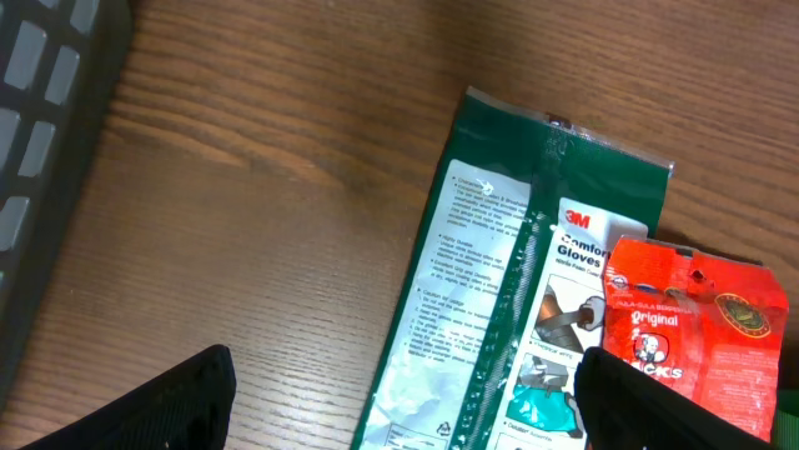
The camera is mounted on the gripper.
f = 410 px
Prompt: Suppose you trimmed away the left half of the picture. Would most of the green pack remain?
Response: yes

Prompt: To nudge the green pack with the gripper, which way should the gripper head, left or right, from the camera's view?
Response: right

Prompt: Which half of the photo could be discarded by mistake without losing the red snack packet located at [697, 304], right or left?
Response: left

Prompt: For 'the gripper does not have the red snack packet located at [697, 304] on its ___ side' to be accurate in the camera view, which word goes in the blank, left or right?
Response: left

